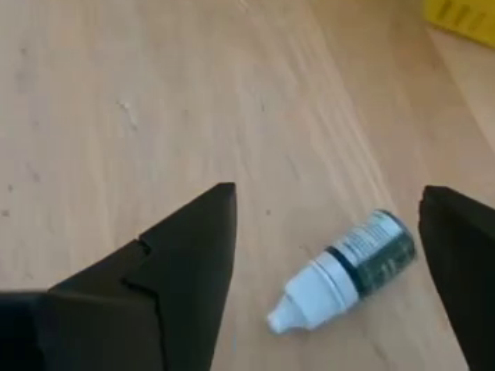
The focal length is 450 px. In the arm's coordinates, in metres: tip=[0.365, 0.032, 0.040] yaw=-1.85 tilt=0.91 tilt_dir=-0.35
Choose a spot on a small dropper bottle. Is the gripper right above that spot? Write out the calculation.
Small dropper bottle: pixel (369, 257)
Where the gripper would land: (304, 247)
Gap right in the image ~ 0.016 m
Gap up in the image ~ -0.007 m
Image right, in the arm's axes = (cos(yaw), sin(yaw)) = (cos(-1.85), sin(-1.85)) = (-0.276, -0.961)
Image up, in the arm's axes = (-sin(yaw), cos(yaw)) = (0.961, -0.276)
Move = gap right * image right + gap up * image up = 0.016 * (-0.276, -0.961) + (-0.007) * (0.961, -0.276) = (-0.011, -0.013) m
Target = tip + move = (0.365, 0.032) + (-0.011, -0.013) = (0.354, 0.019) m
Distance to move = sqrt((-0.011)**2 + (-0.013)**2) = 0.017 m
Lined up (within 0.02 m)? 0.017 < 0.02, so yes
